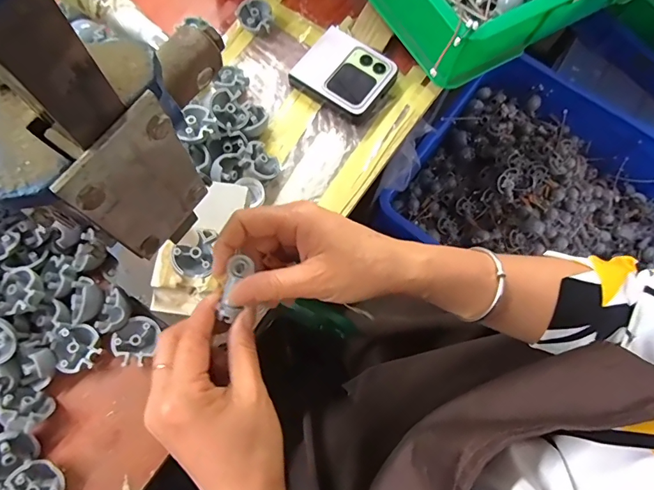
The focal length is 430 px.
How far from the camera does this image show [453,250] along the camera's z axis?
12.15 inches

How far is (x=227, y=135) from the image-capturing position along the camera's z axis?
0.40m

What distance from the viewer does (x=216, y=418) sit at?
9.29 inches

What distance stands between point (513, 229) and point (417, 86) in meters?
0.47

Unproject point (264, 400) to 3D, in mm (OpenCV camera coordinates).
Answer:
(-38, 95, 259)

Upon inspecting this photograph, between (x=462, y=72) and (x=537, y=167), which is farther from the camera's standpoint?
(x=537, y=167)

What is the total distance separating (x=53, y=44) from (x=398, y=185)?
716 millimetres

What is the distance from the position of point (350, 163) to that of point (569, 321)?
0.23 m

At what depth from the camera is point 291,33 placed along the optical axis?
0.47 meters

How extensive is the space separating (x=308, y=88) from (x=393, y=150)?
106mm

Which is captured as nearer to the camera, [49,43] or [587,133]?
[49,43]

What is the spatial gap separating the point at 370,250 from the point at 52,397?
0.29m

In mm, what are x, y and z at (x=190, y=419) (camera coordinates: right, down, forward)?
(-73, 94, 229)

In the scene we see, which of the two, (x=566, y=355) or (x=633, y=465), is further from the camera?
(x=566, y=355)

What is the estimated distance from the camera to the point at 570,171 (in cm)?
87.3

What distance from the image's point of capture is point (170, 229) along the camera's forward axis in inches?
9.27

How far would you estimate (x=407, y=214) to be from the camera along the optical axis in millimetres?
897

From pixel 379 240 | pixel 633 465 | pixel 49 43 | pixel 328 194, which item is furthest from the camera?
pixel 328 194

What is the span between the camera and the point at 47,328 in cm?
34.5

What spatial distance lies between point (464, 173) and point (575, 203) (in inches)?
8.83

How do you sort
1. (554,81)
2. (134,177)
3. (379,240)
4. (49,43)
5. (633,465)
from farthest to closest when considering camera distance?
(554,81), (379,240), (633,465), (134,177), (49,43)

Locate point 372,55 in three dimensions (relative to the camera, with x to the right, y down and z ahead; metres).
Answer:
(0.047, -0.196, 0.441)

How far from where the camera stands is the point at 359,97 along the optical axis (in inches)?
16.75
